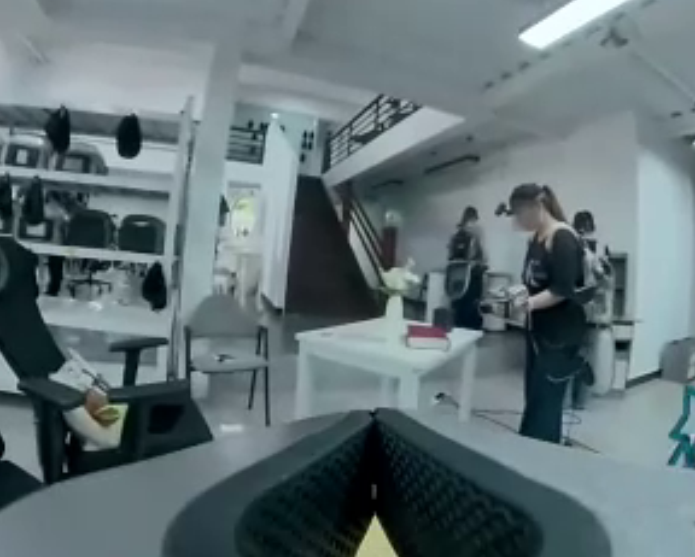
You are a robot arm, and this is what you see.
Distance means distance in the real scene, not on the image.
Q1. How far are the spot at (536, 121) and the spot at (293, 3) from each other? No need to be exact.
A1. 2.9m

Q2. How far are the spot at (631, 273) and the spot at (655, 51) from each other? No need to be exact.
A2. 2.0m

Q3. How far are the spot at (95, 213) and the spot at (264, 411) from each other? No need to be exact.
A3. 1.7m

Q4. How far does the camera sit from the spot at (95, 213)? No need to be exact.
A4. 2.1m

